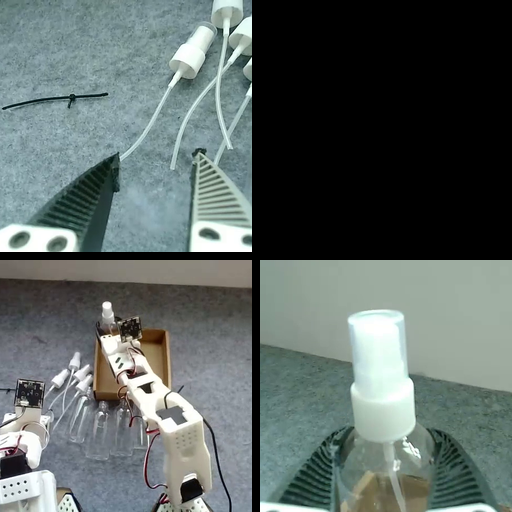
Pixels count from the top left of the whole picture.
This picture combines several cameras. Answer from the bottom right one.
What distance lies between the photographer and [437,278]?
25.9 cm

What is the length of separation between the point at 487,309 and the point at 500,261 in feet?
0.147

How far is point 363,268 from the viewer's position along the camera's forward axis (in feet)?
0.959

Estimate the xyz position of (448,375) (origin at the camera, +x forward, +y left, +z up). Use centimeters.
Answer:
(30.9, -7.7, 1.3)

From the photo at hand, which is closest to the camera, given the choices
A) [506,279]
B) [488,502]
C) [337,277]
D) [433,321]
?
[488,502]

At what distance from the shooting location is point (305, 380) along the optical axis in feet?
1.079

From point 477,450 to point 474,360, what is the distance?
0.113 m

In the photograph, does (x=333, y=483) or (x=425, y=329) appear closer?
(x=333, y=483)

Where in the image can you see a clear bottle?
(380, 394)

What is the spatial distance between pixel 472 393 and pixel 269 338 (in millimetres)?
339

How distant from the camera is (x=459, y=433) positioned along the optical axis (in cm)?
23.3

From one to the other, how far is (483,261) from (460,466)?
0.212 meters

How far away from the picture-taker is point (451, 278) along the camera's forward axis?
25.2 centimetres

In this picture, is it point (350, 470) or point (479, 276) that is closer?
point (350, 470)

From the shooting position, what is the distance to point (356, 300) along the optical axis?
0.318 meters

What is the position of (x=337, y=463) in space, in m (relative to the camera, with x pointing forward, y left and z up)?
(0.101, 0.019, -0.031)

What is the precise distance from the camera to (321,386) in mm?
316

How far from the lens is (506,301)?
240 millimetres
